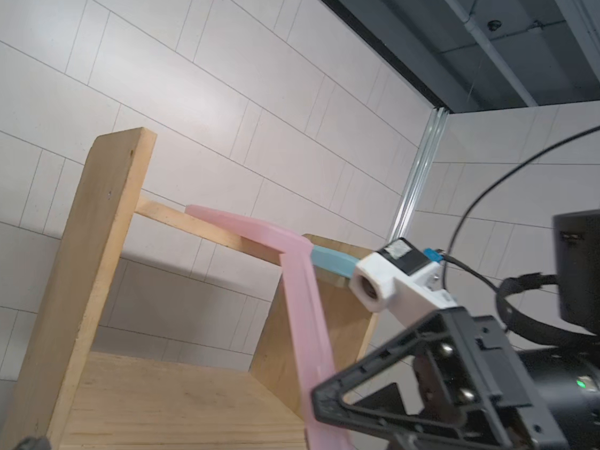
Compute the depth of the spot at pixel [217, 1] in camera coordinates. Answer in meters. approx. 0.659m
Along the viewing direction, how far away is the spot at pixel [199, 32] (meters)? approx. 0.646m
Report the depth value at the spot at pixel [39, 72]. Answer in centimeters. approx. 49.6cm
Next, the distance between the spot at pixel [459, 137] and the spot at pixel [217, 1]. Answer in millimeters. approx. 692mm
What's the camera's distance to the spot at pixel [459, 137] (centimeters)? approx. 105.0cm
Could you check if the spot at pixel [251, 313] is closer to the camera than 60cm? no
